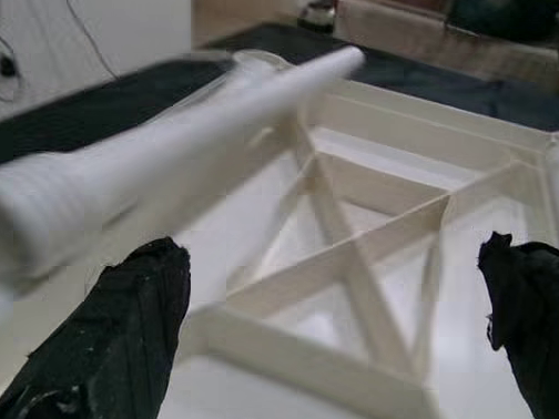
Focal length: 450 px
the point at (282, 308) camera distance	23 cm
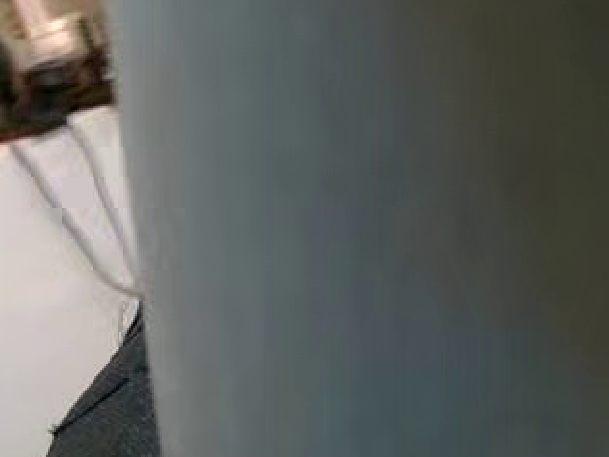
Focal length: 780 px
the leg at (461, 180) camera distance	5 cm
